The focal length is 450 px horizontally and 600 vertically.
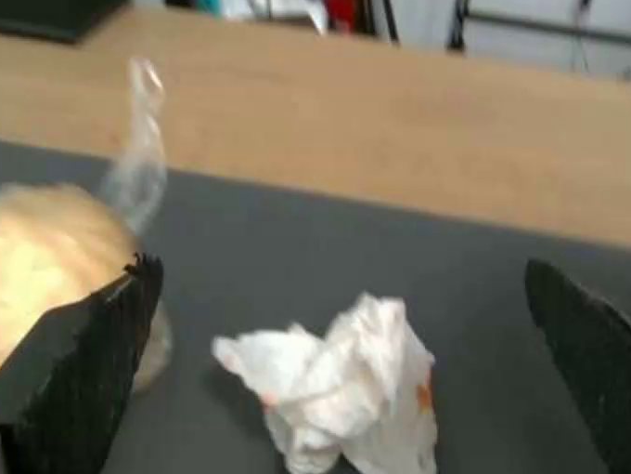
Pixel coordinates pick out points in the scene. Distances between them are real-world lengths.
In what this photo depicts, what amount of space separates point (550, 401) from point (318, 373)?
114 millimetres

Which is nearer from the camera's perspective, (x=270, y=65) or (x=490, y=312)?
(x=490, y=312)

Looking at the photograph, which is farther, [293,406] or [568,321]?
[293,406]

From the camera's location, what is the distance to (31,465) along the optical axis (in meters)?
0.069

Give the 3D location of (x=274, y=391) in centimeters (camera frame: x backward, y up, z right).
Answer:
(-15.9, -4.1, -1.5)

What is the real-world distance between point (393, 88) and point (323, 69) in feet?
0.224

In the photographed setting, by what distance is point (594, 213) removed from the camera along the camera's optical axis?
0.303m

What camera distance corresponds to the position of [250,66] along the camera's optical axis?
42.2 centimetres

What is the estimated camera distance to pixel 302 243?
0.833 feet

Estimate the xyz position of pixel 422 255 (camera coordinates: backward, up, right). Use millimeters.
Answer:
(-257, -8, 61)

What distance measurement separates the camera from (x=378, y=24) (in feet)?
8.440

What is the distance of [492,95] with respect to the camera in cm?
42.7

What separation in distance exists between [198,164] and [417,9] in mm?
2561

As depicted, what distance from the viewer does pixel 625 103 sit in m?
0.442

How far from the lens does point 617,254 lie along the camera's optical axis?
273 mm

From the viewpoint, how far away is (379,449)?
0.546 ft

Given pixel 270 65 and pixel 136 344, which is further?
pixel 270 65

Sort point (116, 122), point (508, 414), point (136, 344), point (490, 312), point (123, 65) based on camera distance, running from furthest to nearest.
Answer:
point (123, 65), point (116, 122), point (490, 312), point (508, 414), point (136, 344)

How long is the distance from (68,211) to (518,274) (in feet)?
0.729

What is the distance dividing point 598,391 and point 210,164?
25.3 cm

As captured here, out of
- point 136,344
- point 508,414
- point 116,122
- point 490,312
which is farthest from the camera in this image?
point 116,122

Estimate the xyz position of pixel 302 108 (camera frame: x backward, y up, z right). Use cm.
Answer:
(-37.4, 7.9, -1.1)

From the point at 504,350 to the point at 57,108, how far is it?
32.6cm
